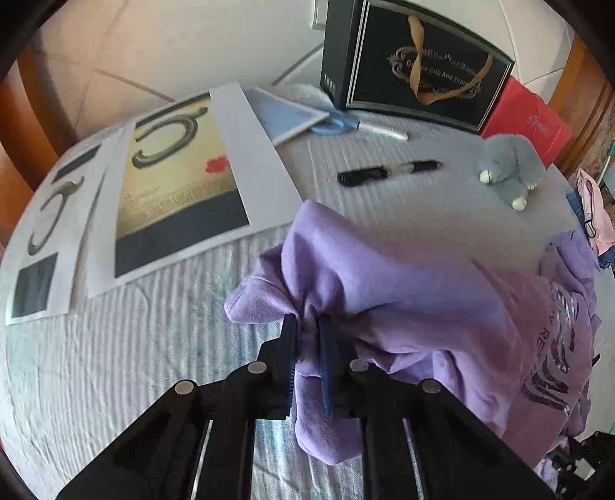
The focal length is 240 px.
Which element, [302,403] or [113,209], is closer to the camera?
[302,403]

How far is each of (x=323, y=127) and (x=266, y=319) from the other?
22.0 centimetres

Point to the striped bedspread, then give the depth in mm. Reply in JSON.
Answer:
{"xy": [115, 365], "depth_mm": 122}

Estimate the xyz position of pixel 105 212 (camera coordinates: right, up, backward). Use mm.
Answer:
(-212, 53, -181)

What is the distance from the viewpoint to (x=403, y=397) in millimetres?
66

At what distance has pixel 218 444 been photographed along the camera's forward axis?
45 millimetres

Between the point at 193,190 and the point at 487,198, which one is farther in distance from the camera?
the point at 487,198

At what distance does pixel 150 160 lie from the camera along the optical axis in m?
0.21

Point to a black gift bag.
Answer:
[415, 65]

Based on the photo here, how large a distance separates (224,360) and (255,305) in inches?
1.68

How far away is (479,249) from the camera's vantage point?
0.18 metres

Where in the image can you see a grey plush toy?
[507,169]

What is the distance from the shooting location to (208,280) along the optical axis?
0.16 meters

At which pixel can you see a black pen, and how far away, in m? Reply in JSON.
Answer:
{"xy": [384, 173], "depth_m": 0.208}

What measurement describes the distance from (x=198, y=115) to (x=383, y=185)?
0.25 m

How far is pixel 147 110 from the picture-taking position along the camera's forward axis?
14.97 inches

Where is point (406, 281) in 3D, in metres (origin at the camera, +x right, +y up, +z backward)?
(0.055, -0.010, -0.120)

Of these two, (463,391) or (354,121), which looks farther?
(354,121)

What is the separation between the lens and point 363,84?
233 millimetres

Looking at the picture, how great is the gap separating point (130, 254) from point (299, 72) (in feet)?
1.63

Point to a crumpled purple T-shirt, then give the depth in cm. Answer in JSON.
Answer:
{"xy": [423, 292], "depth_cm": 12.1}

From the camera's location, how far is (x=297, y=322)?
0.12 m
